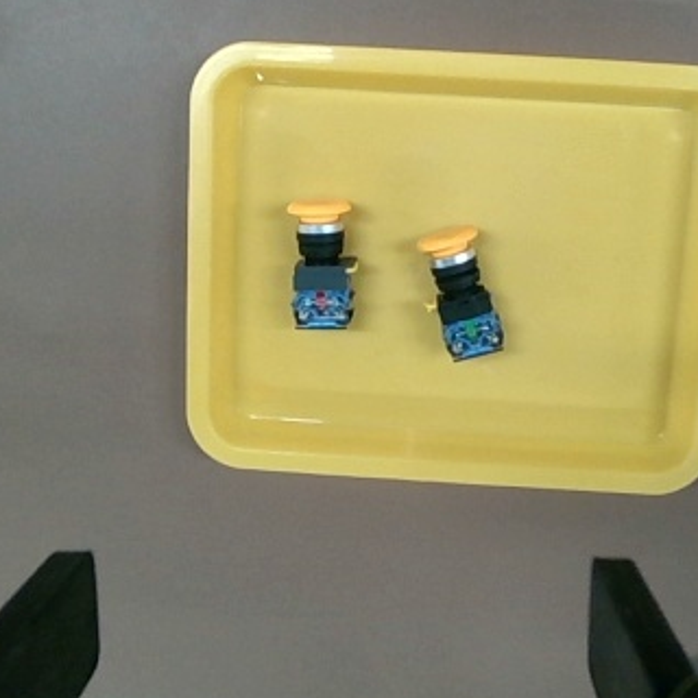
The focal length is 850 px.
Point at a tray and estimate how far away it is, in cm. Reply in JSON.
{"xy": [600, 171], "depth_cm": 52.6}
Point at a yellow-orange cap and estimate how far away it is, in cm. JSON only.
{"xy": [454, 241], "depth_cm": 50.7}
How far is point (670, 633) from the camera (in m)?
0.124
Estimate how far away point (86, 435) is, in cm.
56.8
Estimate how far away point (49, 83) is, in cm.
53.0
